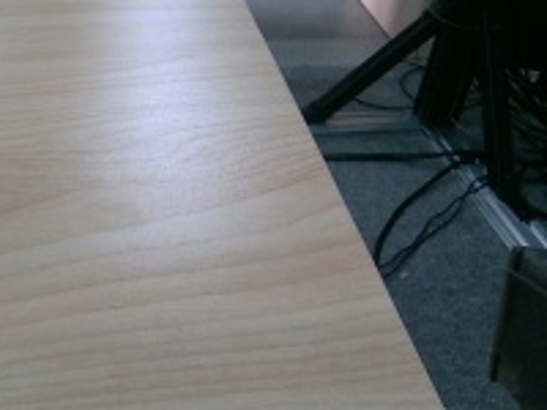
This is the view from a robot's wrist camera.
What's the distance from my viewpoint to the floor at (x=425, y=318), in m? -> 1.021 m from the camera.
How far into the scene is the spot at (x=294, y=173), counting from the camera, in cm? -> Depth: 21.3 cm.
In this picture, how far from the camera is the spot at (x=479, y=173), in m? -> It's about 1.342 m away.
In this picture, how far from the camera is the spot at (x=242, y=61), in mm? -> It's roughly 276 mm from the lens.
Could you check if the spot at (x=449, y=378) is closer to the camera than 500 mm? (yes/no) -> no
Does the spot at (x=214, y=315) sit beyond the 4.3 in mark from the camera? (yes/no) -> yes
